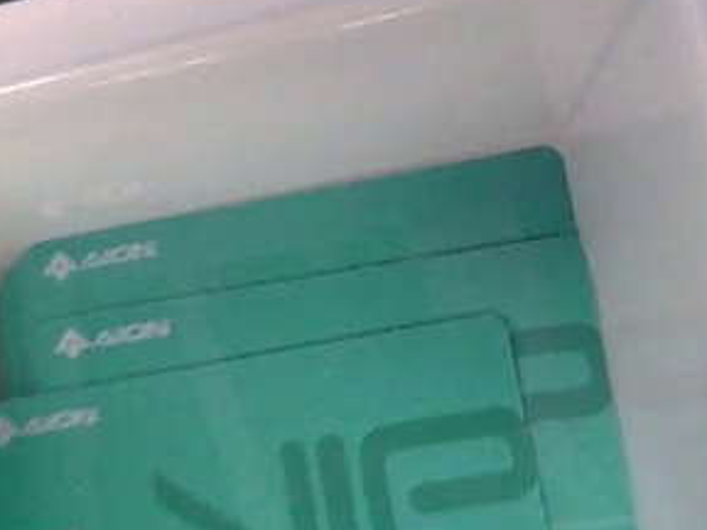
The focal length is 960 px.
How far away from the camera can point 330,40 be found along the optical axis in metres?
0.09

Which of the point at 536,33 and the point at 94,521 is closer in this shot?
the point at 536,33

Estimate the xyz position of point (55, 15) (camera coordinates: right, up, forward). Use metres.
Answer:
(-0.028, 0.024, 0.089)

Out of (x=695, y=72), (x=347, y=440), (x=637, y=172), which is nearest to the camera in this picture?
(x=695, y=72)

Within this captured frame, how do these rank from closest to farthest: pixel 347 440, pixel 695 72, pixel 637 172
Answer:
pixel 695 72
pixel 637 172
pixel 347 440

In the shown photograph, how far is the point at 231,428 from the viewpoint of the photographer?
14.5 centimetres

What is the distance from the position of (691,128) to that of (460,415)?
2.48 inches

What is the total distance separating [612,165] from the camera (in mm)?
121

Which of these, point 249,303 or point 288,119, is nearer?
point 288,119

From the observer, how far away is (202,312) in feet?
0.48

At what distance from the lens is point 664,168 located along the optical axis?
102 millimetres

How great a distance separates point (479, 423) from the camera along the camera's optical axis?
5.61 inches

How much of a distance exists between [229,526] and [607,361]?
6.0 cm

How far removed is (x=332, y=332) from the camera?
145mm

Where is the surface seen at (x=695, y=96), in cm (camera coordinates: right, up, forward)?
(2.9, 1.5, 8.9)

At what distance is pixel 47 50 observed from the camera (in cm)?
8.9

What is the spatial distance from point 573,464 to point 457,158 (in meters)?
0.05

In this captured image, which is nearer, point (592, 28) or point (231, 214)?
point (592, 28)

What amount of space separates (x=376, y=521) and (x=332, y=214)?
0.152 ft

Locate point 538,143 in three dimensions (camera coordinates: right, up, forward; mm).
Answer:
(26, 17, 145)

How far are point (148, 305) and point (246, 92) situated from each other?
5.8 cm

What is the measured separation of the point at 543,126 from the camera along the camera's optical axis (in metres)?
0.14
